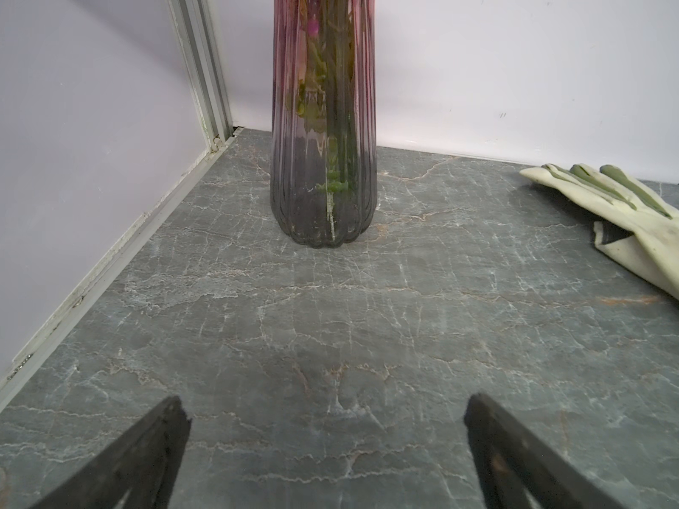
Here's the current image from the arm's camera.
Please tell me the depth of the spot at <598, 255> as seen from the camera. (Unit: cm) Reply in plain English. -> Estimated at 28.1 cm.
Find the depth of the spot at <512, 315>. (Unit: cm) Reply in plain English. -> I'd estimate 23.5 cm.
Camera-to-spot at <433, 36> range in cm? Reply in plain English. -> It's 34.1 cm away.
What's the z-distance of the spot at <409, 340> from the camera in cm? Reply in plain English. -> 21.6 cm or so.
Find the distance between the spot at <263, 223> and the camera. (Unit: cm) Reply in plain English. -> Close to 28.8 cm.
